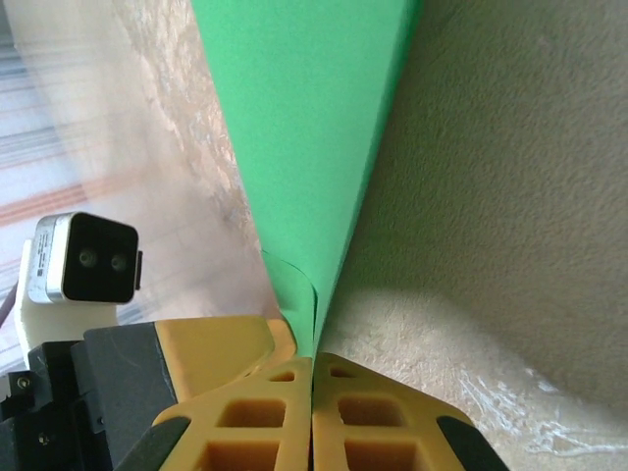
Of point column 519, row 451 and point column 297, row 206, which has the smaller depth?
point column 519, row 451
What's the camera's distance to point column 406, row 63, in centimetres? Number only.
7.6
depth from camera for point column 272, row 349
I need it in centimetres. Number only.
14.7
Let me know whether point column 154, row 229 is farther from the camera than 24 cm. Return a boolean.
true
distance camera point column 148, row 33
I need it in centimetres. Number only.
17.0
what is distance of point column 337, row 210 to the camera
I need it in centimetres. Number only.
11.1
